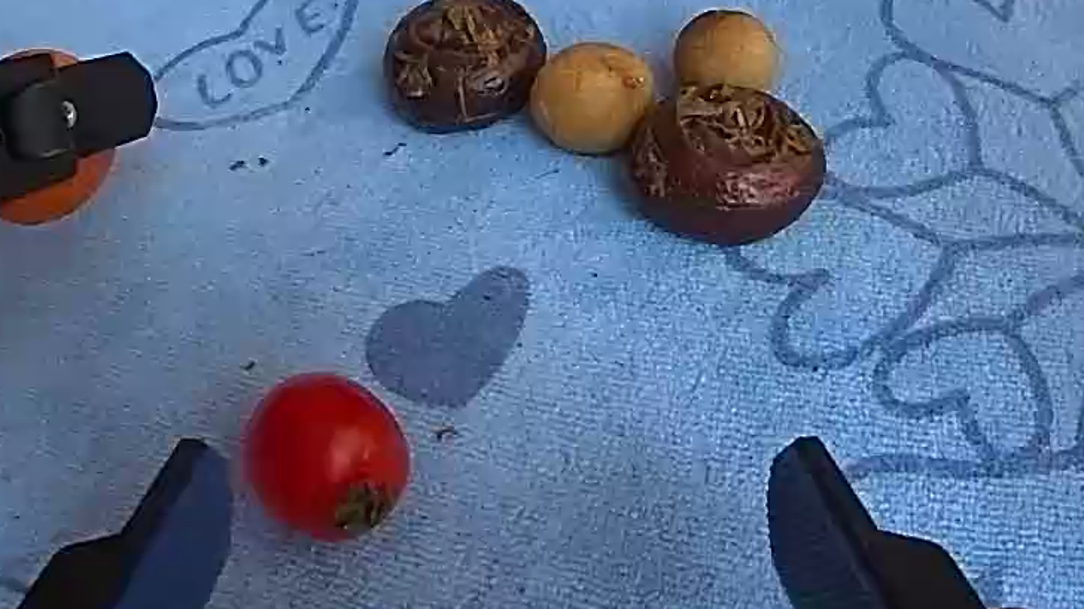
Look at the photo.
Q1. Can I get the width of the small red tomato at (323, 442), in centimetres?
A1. 2.8 cm

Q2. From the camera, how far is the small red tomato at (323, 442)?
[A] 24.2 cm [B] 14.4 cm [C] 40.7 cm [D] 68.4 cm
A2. [B] 14.4 cm

